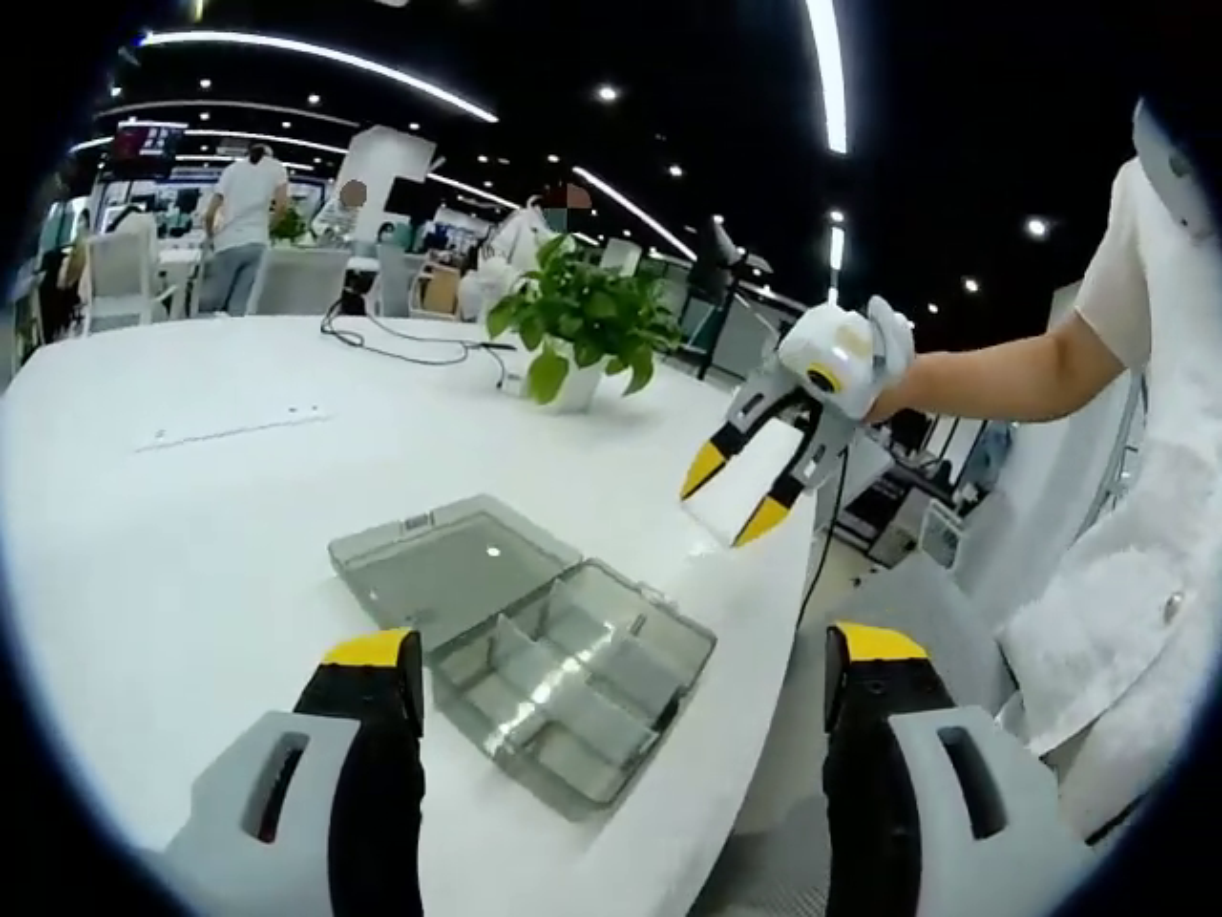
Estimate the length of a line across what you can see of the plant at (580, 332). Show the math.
True size ≈ 26.5 cm
Opposite edges: (529, 396), (626, 277)
Apparent size = √((626 - 529)² + (396 - 277)²) = 154 px
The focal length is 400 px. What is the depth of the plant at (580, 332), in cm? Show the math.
Depth = focal length × true size / apparent size = 400 × 26.5 / 154 = 68.8 cm
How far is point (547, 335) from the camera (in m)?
0.656
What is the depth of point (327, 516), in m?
0.273
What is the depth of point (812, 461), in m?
0.271
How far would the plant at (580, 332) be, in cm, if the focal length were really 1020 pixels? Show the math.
Depth = focal length × true size / apparent size = 1020 × 26.5 / 154 = 175.5 cm
